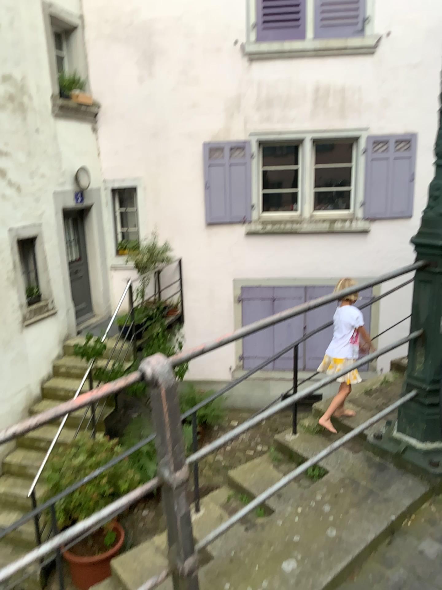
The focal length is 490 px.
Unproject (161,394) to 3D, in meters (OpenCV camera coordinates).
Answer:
(-0.16, 0.26, 1.27)

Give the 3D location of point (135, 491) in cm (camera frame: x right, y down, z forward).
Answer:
(-27, 61, 151)

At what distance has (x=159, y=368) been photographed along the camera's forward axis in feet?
4.15

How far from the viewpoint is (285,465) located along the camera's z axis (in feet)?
13.3

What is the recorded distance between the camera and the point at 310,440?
429cm

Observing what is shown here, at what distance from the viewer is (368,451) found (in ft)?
7.86

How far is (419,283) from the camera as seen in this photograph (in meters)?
2.13

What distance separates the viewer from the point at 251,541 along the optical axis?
1.95 metres

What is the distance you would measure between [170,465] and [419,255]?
4.61 feet

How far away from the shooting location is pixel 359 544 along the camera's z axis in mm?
1881

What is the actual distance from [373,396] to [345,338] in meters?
0.82

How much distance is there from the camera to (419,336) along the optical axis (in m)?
2.19

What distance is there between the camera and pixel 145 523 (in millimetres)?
3885

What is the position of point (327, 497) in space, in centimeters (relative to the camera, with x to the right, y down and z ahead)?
(46, 89, 213)

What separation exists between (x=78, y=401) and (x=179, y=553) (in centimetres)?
57
